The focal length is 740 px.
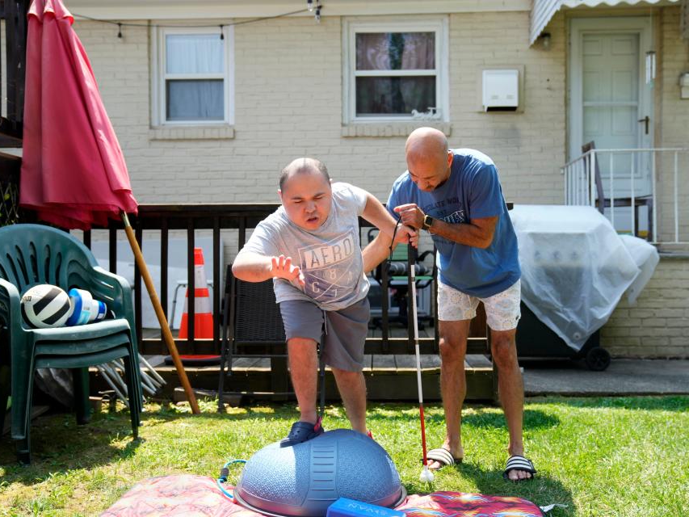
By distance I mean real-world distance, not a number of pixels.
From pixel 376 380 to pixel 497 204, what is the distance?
2.25m

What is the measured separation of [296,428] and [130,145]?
6569mm

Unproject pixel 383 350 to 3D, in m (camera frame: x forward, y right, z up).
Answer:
(5.31, 0.28, -0.67)

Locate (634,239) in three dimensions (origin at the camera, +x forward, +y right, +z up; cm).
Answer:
(704, 279, 18)

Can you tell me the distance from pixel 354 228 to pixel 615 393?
3282mm

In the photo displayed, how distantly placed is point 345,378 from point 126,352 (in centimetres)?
142

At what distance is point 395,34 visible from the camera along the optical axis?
8.88 m

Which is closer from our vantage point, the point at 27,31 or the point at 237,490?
the point at 237,490

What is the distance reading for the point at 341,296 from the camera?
3.42 m

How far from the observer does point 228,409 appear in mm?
5115

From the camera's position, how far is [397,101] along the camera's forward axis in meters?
8.91

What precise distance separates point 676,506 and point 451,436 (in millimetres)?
1130

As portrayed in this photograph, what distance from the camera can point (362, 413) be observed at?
3.57m

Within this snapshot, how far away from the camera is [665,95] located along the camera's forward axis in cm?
850

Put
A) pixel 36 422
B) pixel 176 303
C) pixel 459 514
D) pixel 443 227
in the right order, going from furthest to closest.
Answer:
pixel 176 303 > pixel 36 422 > pixel 443 227 > pixel 459 514

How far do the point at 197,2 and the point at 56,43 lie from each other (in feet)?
14.2

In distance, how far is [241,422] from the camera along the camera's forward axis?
461cm

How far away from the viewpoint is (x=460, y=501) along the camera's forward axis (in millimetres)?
2977

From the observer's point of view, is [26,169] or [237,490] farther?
[26,169]

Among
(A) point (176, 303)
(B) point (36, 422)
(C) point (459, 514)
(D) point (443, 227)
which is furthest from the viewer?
(A) point (176, 303)

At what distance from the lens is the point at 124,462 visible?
3663mm

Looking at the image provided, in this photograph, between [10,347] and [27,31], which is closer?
[10,347]

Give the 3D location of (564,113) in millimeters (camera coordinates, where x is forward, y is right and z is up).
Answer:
(8658, 2595, 1712)
